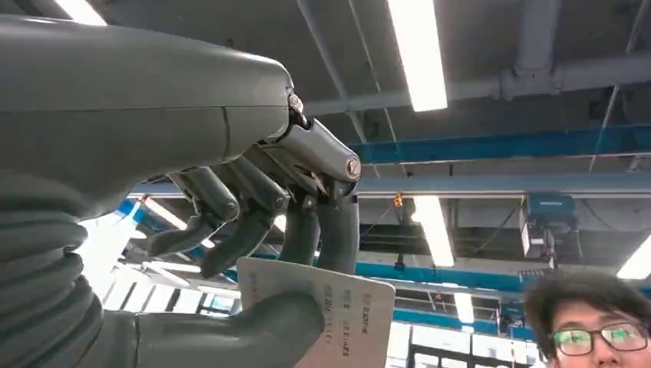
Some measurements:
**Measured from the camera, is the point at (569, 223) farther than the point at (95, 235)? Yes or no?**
no

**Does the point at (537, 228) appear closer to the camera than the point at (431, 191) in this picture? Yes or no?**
yes

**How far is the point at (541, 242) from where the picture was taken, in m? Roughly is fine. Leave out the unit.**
1.9

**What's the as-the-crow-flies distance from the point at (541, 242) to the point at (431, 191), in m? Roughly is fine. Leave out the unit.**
0.8

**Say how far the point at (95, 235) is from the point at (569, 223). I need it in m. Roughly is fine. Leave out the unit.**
4.7

